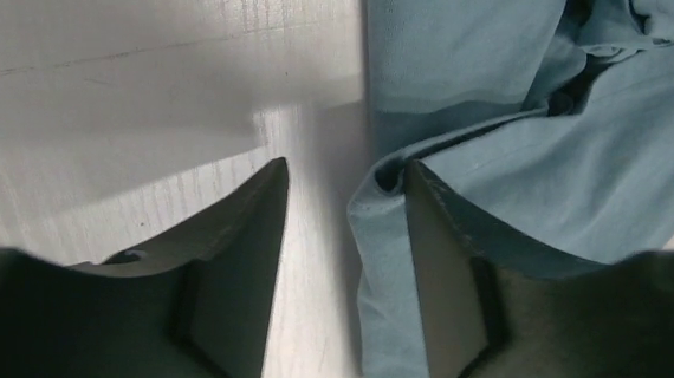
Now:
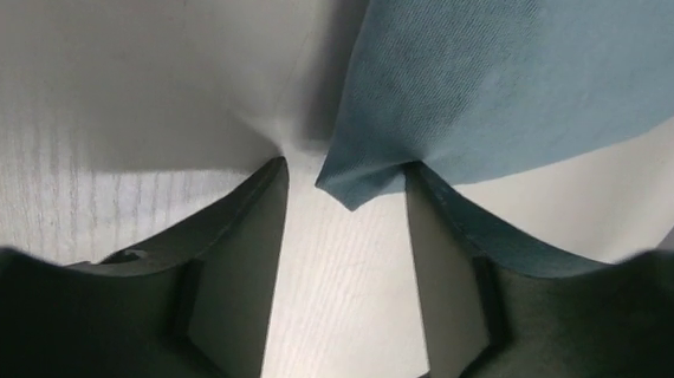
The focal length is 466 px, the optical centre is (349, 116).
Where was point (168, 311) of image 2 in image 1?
on the gripper
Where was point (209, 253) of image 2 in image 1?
on the gripper
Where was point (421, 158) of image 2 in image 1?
on the gripper
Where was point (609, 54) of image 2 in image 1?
hidden
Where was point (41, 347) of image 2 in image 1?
on the gripper
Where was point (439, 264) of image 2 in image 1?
on the gripper
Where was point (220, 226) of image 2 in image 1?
on the gripper
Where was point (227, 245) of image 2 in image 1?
on the gripper
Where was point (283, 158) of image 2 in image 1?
on the gripper
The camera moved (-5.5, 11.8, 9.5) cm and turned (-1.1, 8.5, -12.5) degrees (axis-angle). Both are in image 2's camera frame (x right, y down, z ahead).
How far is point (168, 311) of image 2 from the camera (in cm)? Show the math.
Same point in image 1: it moves with the camera, so can't triangulate
Depth ≈ 5.7 cm
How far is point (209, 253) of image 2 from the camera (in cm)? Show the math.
Same point in image 1: it moves with the camera, so can't triangulate
Depth ≈ 7.5 cm
